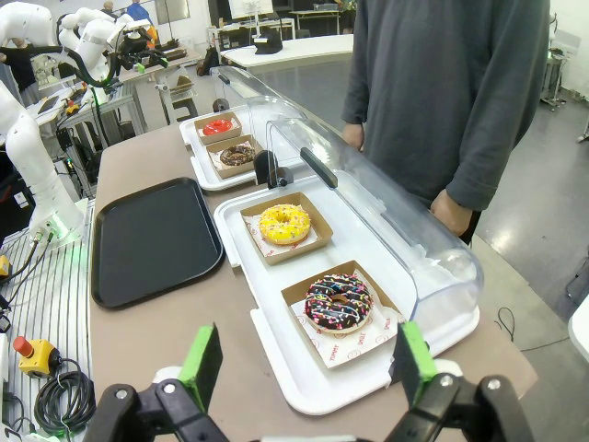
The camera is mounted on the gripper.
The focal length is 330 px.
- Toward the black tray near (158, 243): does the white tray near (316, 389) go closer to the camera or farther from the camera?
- farther
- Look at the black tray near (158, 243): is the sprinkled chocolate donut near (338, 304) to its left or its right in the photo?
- right
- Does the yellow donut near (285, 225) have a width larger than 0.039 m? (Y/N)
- Y
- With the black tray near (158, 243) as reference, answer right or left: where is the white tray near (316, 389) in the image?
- right
